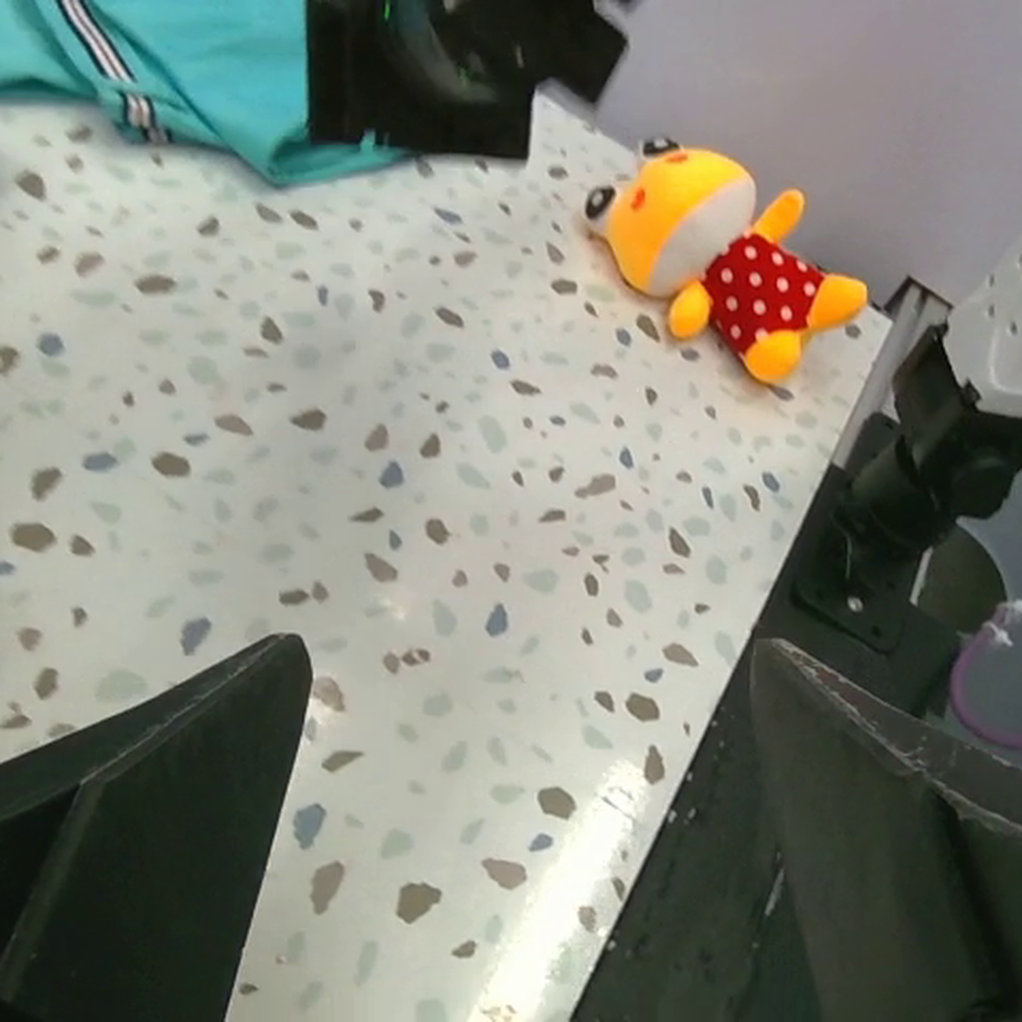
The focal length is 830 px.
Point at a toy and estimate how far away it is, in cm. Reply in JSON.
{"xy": [680, 228], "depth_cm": 57.4}
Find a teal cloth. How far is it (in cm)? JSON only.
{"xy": [211, 73], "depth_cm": 54.5}
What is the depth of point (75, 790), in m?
0.079
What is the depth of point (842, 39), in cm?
64.2
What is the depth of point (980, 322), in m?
0.419
